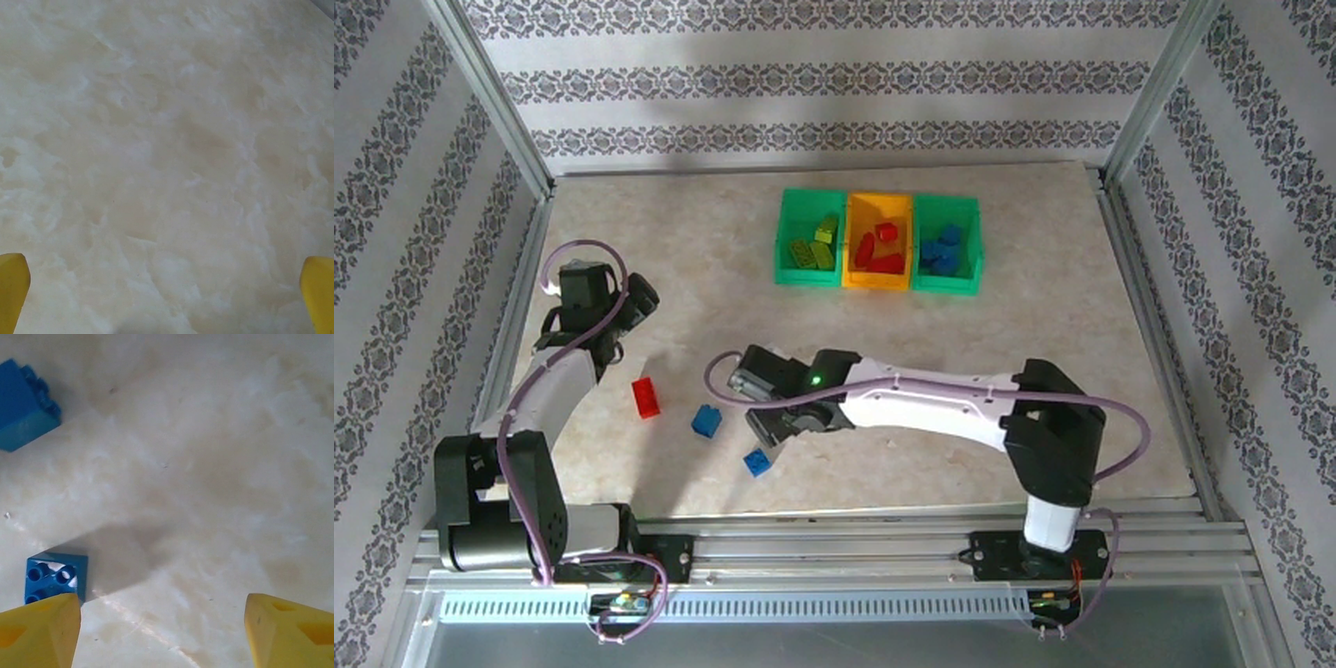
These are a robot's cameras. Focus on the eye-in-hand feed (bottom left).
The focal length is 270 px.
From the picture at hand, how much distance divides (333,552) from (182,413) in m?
0.13

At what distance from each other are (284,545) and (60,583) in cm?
14.0

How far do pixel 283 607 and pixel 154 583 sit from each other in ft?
0.36

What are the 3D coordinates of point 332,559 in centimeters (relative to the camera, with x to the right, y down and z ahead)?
(10.8, 3.8, 17.9)

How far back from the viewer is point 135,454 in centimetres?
17.6

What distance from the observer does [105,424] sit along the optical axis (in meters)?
0.18

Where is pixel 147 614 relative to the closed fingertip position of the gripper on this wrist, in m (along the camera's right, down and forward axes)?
(-0.011, 0.038, 0.084)

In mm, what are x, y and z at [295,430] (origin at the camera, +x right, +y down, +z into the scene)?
(83, -46, 178)

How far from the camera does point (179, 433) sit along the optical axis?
17.7cm

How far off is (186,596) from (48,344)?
7.32 inches

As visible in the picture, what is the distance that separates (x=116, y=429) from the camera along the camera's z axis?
17.6cm

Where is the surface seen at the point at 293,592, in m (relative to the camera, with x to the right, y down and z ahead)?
(0.082, 0.060, 0.179)

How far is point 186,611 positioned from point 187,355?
165 millimetres

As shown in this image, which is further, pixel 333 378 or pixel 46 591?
pixel 333 378

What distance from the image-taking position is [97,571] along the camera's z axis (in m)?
0.18

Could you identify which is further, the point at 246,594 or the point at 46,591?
the point at 246,594

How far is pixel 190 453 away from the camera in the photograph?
177mm

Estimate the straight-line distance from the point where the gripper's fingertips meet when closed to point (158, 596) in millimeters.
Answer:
88

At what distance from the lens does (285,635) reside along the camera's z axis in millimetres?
66

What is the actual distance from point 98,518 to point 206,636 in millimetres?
104

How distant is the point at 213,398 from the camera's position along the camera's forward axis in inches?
6.97

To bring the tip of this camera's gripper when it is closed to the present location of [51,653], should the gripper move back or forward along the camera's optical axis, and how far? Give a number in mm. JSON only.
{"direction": "back", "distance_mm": 23}

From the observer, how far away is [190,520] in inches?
6.98

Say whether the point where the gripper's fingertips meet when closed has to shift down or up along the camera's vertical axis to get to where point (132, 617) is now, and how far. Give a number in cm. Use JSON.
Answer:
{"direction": "down", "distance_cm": 4.0}
